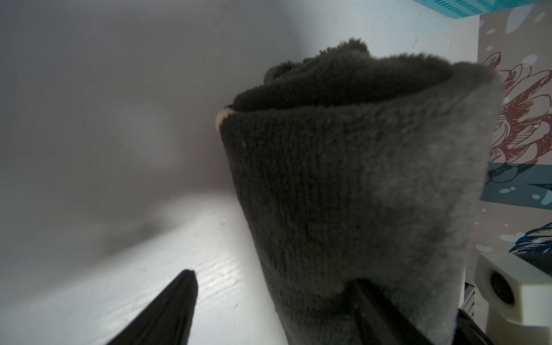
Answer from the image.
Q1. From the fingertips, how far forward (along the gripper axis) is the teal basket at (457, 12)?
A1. 10.7 in

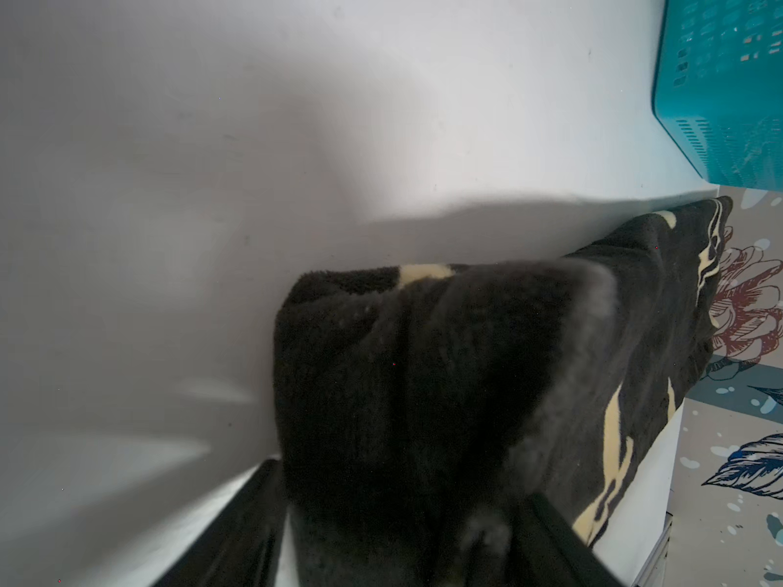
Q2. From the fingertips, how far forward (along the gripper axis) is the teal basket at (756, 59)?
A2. 8.3 in

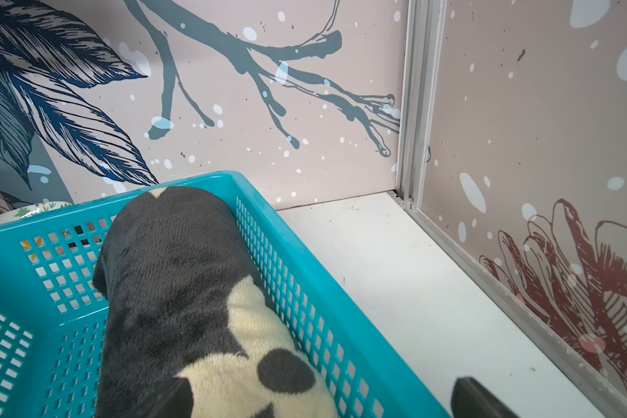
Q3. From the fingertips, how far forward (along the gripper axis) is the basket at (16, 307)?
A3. 5.8 in

